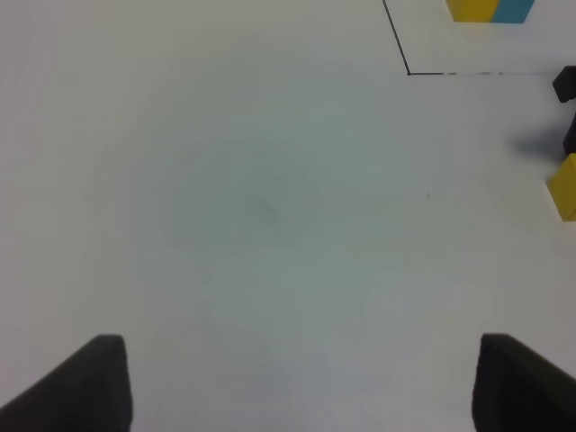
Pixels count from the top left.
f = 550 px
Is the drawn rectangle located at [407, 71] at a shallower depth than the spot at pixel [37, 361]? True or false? false
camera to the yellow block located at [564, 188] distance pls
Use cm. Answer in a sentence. The yellow block located at [564, 188] has a depth from the camera of 43.9 centimeters.
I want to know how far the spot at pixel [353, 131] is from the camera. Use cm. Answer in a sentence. From where the picture was taken, the spot at pixel [353, 131] is about 47.5 centimeters away.
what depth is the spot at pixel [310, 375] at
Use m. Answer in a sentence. Along the camera's viewing axis, the spot at pixel [310, 375] is 0.351 meters out.
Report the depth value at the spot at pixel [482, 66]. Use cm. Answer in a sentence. Seen from the camera, the spot at pixel [482, 66] lies at a depth of 53.3 centimeters.
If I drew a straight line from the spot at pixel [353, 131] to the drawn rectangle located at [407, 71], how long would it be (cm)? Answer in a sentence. Measured point to point, the spot at pixel [353, 131] and the drawn rectangle located at [407, 71] are 9.8 centimeters apart.
